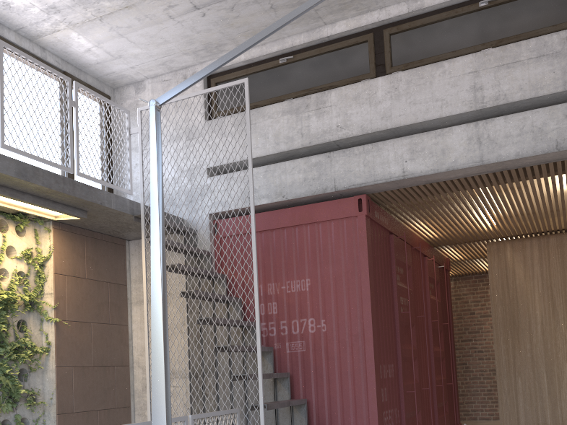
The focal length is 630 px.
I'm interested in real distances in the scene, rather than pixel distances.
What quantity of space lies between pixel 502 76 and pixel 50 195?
4477mm

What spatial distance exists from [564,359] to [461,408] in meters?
4.64

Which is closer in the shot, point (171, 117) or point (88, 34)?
point (88, 34)

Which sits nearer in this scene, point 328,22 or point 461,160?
point 461,160

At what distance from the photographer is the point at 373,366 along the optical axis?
650 centimetres

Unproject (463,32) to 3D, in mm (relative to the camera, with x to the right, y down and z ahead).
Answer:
(1823, -1787, 6873)

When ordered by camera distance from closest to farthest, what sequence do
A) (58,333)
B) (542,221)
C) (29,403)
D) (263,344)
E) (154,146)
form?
(154,146) → (29,403) → (58,333) → (263,344) → (542,221)

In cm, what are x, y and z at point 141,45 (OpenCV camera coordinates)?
(-161, -187, 763)

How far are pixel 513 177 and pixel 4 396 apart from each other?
5683mm

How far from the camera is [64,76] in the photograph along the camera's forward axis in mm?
6297

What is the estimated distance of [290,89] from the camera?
761 centimetres

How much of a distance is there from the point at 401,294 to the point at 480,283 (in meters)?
6.58

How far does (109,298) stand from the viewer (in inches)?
295

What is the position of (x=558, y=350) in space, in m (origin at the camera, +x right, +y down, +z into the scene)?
(4.07, 2.02, 9.21)

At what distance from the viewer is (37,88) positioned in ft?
24.2

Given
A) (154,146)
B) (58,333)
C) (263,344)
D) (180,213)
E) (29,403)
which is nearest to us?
(154,146)

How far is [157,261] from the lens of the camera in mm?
3124

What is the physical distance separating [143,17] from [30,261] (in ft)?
9.29

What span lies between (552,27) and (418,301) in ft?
12.6

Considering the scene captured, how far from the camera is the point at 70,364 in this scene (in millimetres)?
6696

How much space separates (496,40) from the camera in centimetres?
667

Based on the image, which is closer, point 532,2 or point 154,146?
point 154,146

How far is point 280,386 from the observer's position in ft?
22.3
